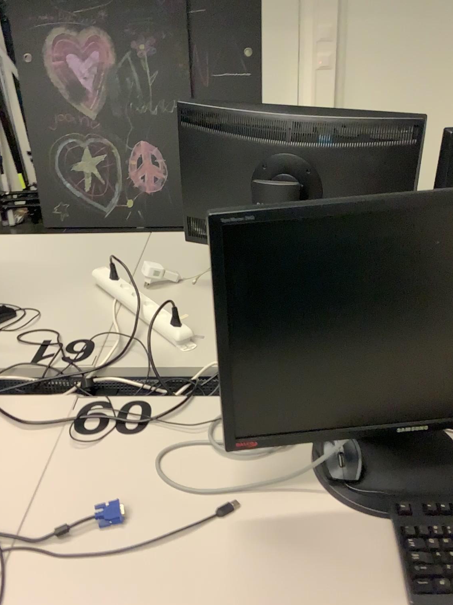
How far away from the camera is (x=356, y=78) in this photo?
3.67m

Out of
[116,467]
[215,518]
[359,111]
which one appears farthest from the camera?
[359,111]

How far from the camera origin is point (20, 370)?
1.39 meters

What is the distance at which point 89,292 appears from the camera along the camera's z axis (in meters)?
1.69

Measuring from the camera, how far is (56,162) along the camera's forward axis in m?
4.05

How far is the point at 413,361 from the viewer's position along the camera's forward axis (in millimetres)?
915

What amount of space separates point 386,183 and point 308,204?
641 mm

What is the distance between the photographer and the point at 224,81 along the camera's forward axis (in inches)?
149

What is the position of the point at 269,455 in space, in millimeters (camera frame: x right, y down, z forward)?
(73, 258, 1088)

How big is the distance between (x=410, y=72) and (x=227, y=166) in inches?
102

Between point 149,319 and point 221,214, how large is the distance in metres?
0.76

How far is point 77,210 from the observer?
4172mm

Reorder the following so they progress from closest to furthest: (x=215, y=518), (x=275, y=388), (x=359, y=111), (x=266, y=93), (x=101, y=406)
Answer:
(x=275, y=388) → (x=215, y=518) → (x=101, y=406) → (x=359, y=111) → (x=266, y=93)

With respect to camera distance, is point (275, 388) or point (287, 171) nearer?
point (275, 388)

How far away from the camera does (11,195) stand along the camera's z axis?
427 cm

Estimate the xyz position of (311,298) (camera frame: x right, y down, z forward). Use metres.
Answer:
(0.11, -0.01, 0.86)

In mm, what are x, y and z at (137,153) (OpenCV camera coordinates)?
(-550, -916, 3922)

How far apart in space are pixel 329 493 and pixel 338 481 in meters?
0.02

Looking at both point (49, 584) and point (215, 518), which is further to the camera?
point (215, 518)

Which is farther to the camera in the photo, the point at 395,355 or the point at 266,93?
the point at 266,93

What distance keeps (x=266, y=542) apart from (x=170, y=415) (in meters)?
0.35

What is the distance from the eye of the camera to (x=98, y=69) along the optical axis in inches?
147

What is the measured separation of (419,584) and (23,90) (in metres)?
3.87
